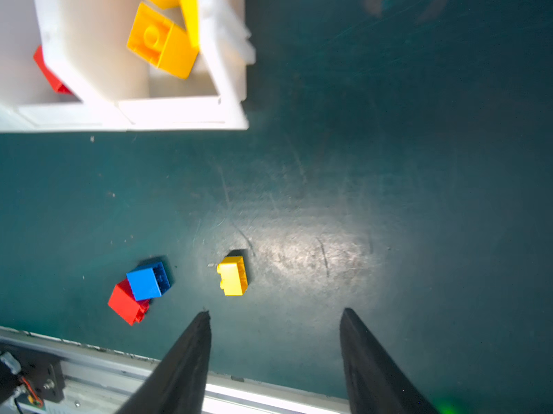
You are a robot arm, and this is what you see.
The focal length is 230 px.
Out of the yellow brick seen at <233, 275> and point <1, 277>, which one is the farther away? Point <1, 277>
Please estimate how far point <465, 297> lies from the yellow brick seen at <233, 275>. 198 millimeters
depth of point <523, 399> 207 millimeters
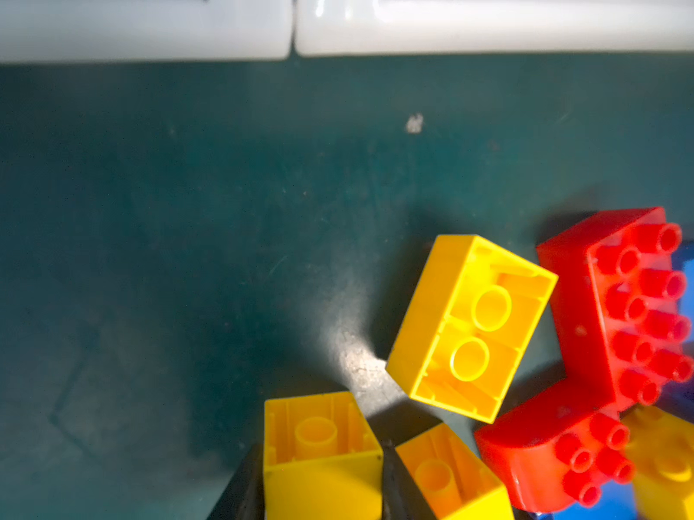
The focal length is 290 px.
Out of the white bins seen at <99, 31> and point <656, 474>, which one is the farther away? Point <656, 474>
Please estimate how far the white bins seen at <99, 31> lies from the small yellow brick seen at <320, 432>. 98 millimeters
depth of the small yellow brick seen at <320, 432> 83 millimeters
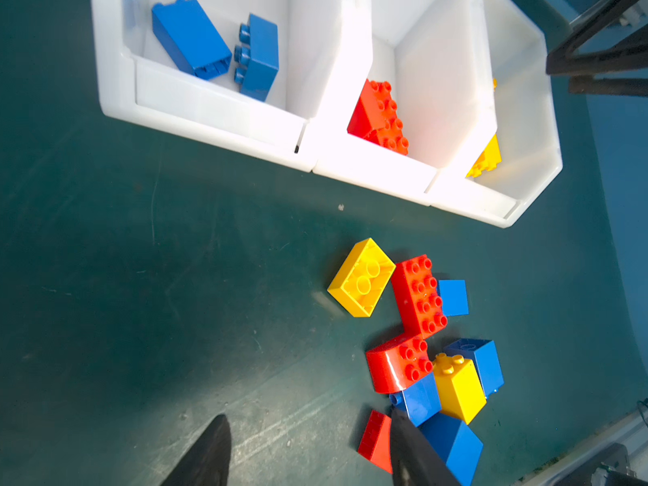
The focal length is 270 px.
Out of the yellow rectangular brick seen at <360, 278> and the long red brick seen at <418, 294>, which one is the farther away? The long red brick
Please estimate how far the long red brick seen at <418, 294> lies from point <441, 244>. 75 millimeters
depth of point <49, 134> 141 millimeters
